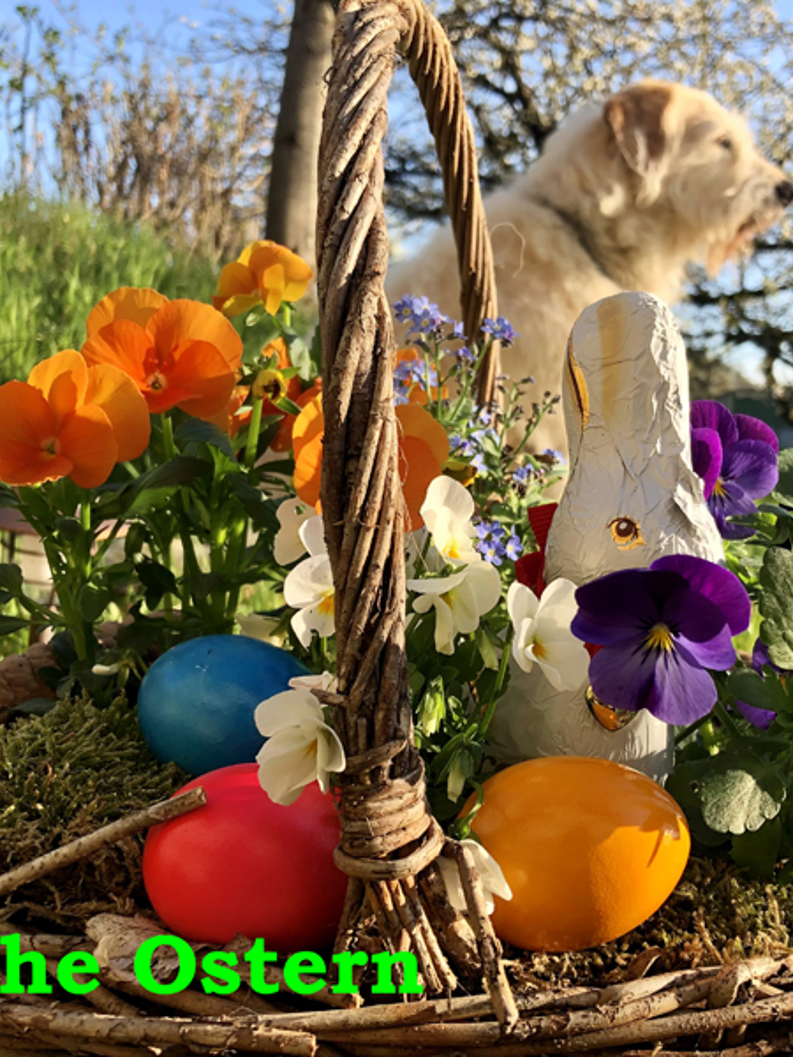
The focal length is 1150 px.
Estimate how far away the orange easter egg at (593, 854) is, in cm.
25.6
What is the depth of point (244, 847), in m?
0.259
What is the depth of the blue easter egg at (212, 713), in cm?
31.3
